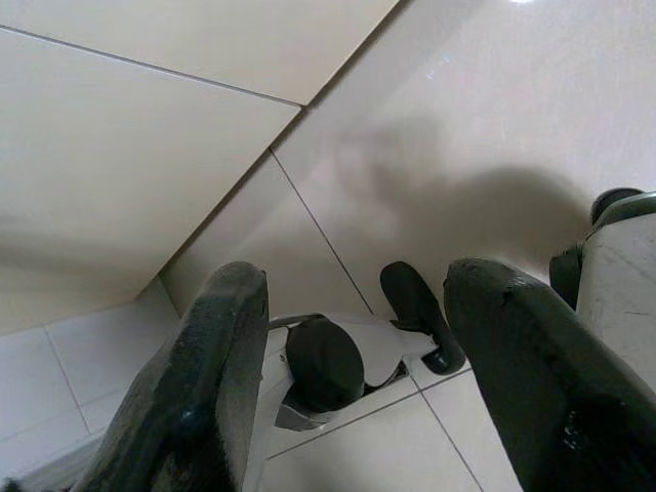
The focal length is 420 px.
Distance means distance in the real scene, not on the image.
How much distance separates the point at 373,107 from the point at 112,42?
395 millimetres

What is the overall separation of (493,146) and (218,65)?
38.8 cm

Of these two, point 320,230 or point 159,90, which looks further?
point 320,230

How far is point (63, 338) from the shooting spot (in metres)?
0.87

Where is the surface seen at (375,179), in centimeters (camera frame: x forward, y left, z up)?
(68.9, -8.0, 10.4)

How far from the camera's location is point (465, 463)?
67.3 cm

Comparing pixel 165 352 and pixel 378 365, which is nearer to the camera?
pixel 165 352

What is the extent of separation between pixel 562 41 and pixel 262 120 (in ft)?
1.41

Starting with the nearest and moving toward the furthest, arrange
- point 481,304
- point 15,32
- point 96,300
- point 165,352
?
point 165,352 → point 481,304 → point 15,32 → point 96,300

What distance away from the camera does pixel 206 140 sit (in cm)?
60.9

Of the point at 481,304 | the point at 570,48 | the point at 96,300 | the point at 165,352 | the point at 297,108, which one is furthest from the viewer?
the point at 96,300

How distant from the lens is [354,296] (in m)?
0.76

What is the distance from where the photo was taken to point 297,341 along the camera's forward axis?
35.4 centimetres

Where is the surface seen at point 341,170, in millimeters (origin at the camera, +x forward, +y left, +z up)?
(727, -25, 125)

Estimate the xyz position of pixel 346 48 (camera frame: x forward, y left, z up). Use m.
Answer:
(0.607, -0.029, 0.284)

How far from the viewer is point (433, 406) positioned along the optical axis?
2.275 feet

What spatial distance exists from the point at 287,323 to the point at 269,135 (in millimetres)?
405

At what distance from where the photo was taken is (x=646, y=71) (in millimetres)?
501

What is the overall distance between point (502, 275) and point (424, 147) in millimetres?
586

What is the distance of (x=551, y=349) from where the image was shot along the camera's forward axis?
6.4cm

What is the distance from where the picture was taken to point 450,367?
64.4 centimetres

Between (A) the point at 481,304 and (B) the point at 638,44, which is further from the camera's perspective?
(B) the point at 638,44

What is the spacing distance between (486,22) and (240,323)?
65.2 centimetres
